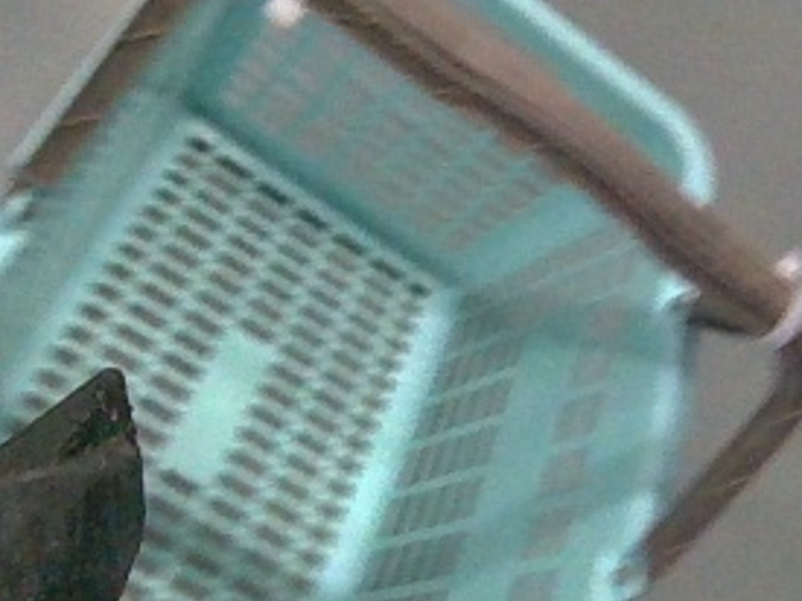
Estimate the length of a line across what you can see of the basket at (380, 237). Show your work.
Actual span ≈ 28.4 cm
Edge pixels: (18, 156), (631, 593)
Span in the image = sqrt((631 - 18)^2 + (593 - 156)^2) = 753 px
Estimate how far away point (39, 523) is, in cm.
8.5
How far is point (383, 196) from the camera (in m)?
0.678
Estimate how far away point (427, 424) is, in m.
0.654
